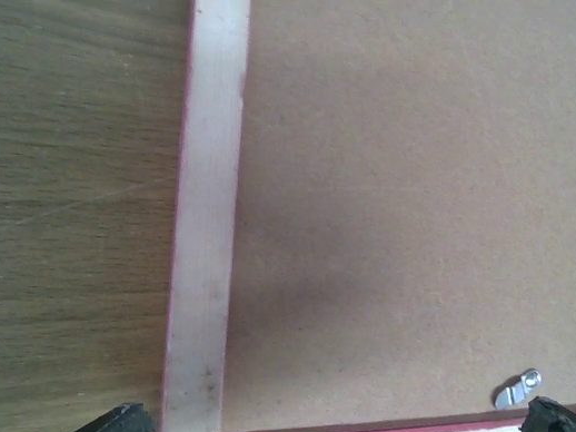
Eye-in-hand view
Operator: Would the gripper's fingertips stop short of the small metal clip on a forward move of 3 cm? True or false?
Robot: true
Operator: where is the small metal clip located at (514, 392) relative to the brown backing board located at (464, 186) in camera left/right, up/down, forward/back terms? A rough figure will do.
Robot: right by 2 cm, then down by 8 cm, then forward by 1 cm
